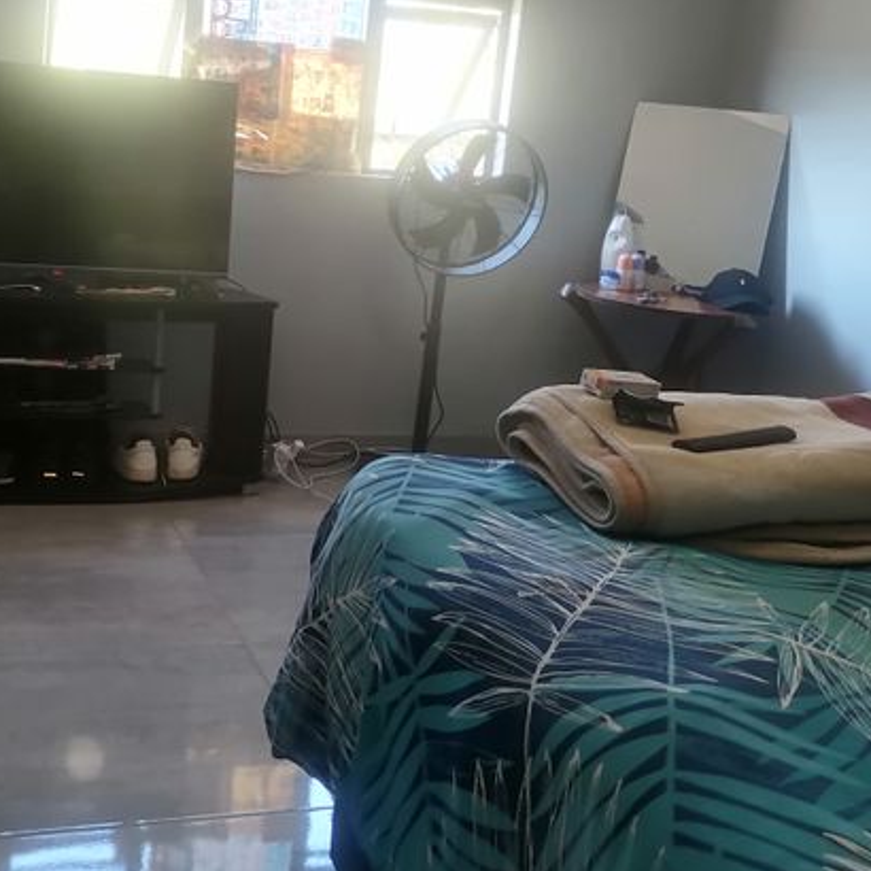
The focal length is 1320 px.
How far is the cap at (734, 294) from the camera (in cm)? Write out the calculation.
Edges: (697, 290), (771, 302)
True size ~ 21.3 cm
Size in pixels = sqrt((771 - 697)**2 + (302 - 290)**2) = 75 px
Distance from the camera = focal length * true size / size in pixels = 1320 * 21.3 / 75 = 374.9 cm
